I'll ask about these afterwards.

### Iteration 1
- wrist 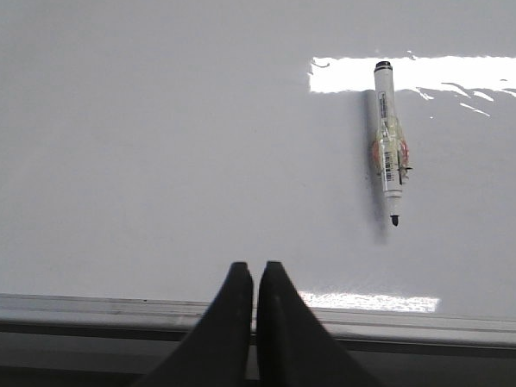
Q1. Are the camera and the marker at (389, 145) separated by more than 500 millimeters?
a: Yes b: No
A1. b

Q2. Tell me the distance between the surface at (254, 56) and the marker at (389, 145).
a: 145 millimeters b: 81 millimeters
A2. a


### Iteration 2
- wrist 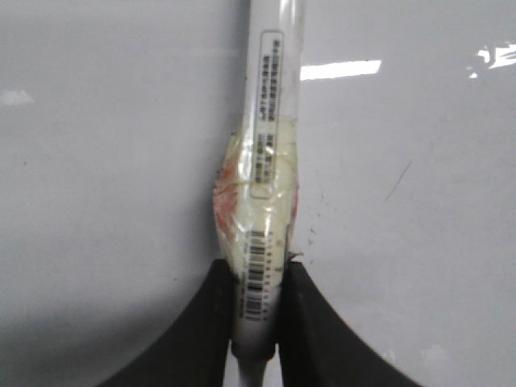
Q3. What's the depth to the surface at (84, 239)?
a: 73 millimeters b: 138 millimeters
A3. b

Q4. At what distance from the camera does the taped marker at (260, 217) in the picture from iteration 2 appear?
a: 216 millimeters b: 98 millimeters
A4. b

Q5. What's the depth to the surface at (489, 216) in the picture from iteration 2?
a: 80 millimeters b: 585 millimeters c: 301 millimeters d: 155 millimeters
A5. d

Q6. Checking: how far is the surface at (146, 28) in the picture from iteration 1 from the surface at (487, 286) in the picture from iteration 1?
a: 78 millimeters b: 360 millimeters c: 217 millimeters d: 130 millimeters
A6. b

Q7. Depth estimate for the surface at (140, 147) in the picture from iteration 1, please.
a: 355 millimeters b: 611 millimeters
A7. a

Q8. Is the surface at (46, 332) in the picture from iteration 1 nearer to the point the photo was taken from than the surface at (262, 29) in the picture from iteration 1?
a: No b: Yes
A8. b

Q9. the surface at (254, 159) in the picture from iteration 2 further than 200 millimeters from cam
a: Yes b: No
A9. b

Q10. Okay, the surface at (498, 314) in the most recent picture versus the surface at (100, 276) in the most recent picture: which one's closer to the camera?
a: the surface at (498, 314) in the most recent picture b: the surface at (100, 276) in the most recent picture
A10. b

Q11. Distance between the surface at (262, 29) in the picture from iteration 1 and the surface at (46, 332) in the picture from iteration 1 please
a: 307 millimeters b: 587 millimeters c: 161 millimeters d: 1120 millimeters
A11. a

